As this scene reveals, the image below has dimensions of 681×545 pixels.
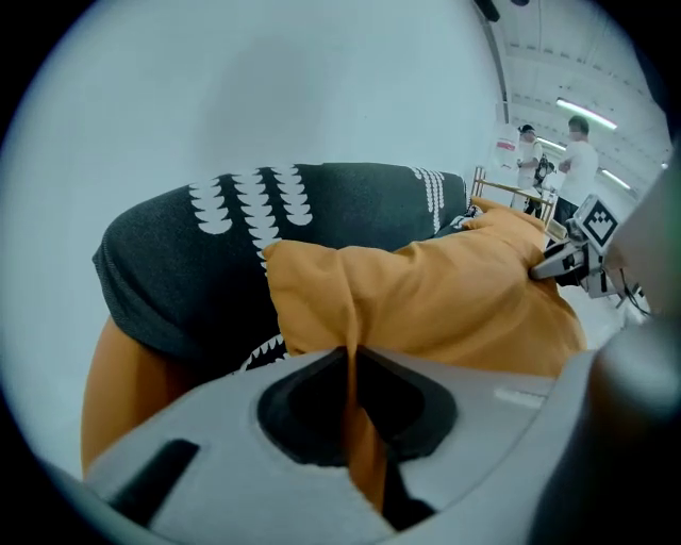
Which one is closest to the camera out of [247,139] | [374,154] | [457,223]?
[247,139]

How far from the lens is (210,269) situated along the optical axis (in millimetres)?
187

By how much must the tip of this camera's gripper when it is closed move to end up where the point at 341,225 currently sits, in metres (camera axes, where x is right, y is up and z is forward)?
(-0.014, 0.143, 0.205)

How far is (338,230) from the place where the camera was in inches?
12.37

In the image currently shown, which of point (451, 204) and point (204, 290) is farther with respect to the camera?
point (451, 204)

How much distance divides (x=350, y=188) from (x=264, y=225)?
189 millimetres

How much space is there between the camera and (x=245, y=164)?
22.4 centimetres

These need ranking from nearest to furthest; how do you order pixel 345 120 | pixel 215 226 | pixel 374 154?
pixel 215 226
pixel 345 120
pixel 374 154

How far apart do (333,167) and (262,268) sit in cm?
23.6

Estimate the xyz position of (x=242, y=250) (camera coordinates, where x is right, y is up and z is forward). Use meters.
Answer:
(-0.149, 0.028, 0.212)

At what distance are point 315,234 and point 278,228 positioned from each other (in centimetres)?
6.8

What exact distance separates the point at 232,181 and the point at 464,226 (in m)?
0.797

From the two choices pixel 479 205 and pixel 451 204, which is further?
pixel 479 205

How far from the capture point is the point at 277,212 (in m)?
0.234

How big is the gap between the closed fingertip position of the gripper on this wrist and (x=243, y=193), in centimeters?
24.3

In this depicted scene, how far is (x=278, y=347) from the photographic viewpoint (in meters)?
0.254

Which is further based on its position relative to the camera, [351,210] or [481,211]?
[481,211]

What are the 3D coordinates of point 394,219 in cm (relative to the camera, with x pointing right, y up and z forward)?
(13.9, 13.8, 42.3)

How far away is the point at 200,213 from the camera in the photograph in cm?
16.7

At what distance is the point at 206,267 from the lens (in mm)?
184

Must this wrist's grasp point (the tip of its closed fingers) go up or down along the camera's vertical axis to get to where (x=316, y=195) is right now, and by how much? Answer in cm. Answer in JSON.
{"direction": "up", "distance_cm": 18.7}

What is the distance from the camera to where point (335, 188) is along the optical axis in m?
0.291

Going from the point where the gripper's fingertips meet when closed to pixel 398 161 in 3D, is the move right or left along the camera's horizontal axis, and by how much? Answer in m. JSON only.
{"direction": "right", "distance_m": 0.175}

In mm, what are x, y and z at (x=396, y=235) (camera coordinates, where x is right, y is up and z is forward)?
(150, 98, 443)

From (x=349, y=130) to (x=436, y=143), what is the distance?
1.806ft

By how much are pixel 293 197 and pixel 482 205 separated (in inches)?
47.23

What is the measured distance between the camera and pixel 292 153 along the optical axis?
266mm
